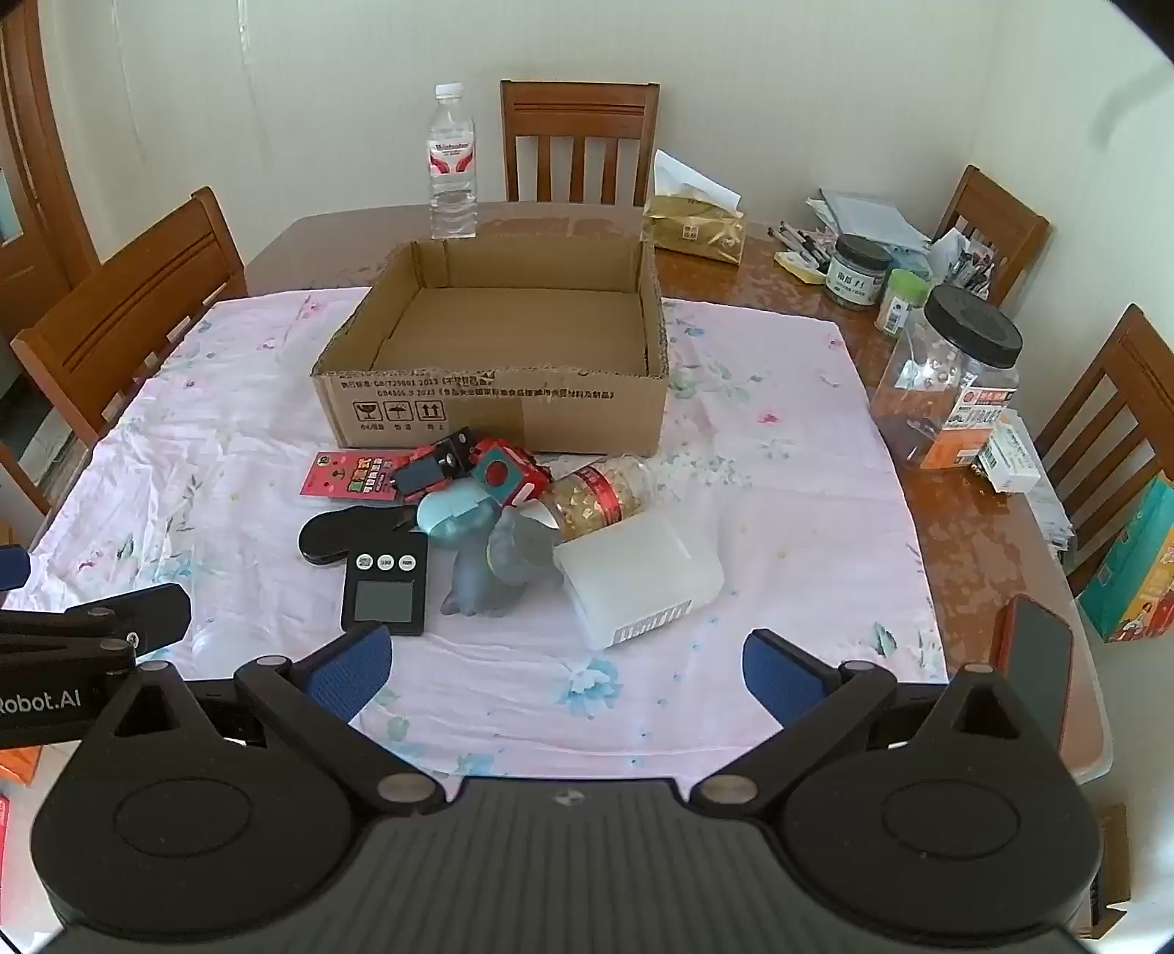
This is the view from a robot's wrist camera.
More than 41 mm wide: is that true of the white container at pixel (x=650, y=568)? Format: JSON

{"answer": true}

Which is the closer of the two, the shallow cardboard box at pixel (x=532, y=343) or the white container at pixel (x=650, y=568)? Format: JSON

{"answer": "white container"}

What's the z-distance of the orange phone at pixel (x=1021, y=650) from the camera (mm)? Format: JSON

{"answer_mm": 287}

